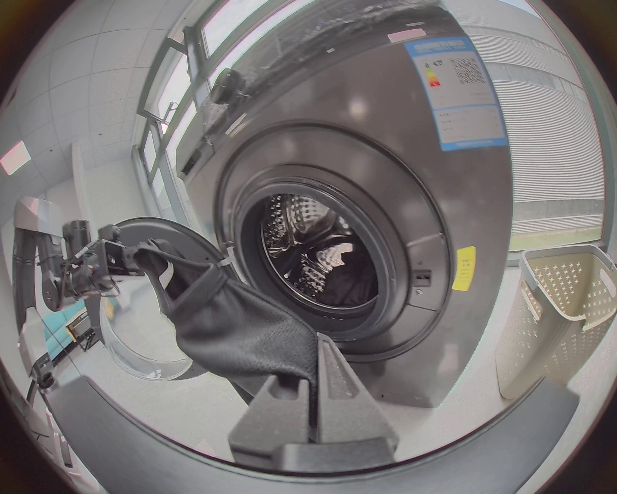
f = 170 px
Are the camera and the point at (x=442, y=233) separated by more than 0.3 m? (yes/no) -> no
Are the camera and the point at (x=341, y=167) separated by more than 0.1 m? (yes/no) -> yes
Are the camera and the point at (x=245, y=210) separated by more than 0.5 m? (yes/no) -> no
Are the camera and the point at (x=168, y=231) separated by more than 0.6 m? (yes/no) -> no
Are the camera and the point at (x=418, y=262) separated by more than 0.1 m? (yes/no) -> yes
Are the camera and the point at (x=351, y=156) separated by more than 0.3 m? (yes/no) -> no
